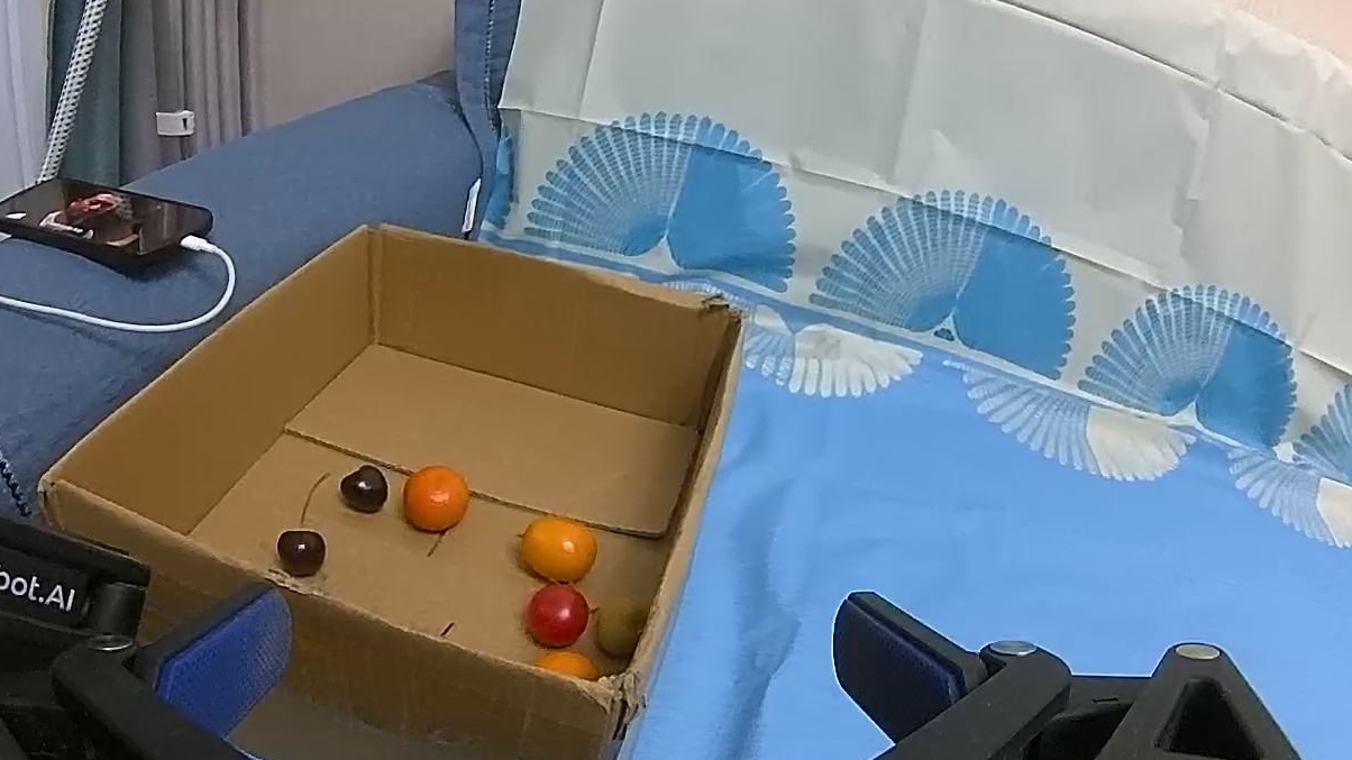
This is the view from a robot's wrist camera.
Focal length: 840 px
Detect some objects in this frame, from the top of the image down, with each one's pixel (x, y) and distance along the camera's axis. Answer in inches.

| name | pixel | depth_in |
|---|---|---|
| dark cherry | [364, 490] | 18.9 |
| orange tomato | [435, 498] | 18.7 |
| orange tomato | [556, 549] | 17.6 |
| dark cherry | [301, 552] | 16.8 |
| red tomato | [557, 615] | 16.0 |
| brown round fruit | [620, 623] | 15.9 |

